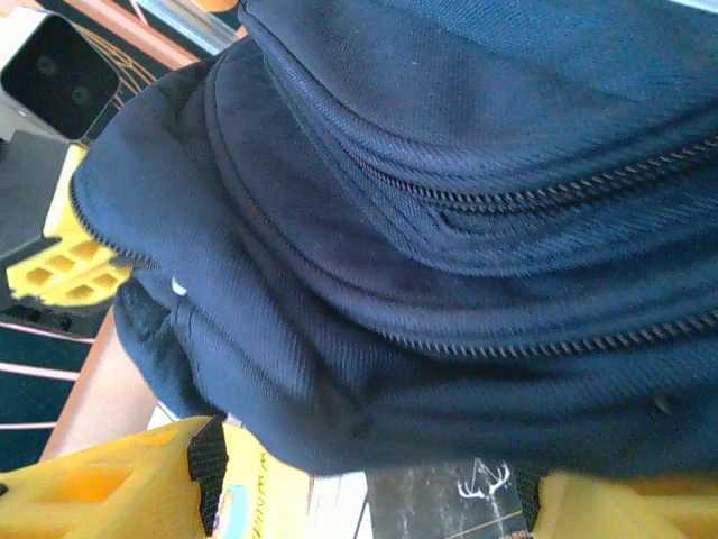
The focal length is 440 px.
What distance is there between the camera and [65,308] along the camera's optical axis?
176 mm

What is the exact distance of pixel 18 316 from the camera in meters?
0.177

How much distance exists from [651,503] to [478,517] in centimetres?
15.1

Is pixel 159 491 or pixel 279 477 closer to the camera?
pixel 159 491

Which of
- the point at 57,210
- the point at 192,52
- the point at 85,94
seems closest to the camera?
the point at 57,210

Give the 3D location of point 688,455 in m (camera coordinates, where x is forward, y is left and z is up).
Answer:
(0.067, -0.051, -0.028)

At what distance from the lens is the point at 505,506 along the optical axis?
0.594 ft

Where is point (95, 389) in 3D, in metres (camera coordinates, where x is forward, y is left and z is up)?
(0.654, 0.391, -0.171)

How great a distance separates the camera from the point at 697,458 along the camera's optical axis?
0.067m

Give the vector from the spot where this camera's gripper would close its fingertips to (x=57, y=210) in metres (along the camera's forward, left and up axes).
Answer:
(0.048, 0.099, 0.055)

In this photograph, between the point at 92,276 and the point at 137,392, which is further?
the point at 137,392

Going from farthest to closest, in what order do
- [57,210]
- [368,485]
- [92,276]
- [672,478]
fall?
[368,485]
[92,276]
[57,210]
[672,478]

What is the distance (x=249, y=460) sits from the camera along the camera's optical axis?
1.206 feet

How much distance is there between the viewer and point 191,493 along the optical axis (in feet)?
0.254

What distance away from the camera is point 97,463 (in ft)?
0.231

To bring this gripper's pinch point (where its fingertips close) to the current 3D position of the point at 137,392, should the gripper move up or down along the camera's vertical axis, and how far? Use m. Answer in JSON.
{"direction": "down", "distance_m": 0.148}

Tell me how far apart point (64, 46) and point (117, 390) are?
597mm

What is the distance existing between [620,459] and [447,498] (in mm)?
154

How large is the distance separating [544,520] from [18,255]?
0.540 ft

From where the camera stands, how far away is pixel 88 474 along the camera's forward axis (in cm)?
7.0

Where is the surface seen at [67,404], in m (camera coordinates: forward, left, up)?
(0.635, 0.421, -0.189)

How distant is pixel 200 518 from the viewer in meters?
0.081

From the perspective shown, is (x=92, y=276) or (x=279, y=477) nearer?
(x=92, y=276)

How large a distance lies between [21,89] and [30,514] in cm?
19.7

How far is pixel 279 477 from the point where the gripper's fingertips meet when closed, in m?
0.278

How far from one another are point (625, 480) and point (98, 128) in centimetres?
25.0

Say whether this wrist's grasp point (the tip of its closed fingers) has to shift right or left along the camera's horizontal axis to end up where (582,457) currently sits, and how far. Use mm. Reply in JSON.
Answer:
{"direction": "right", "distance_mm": 33}
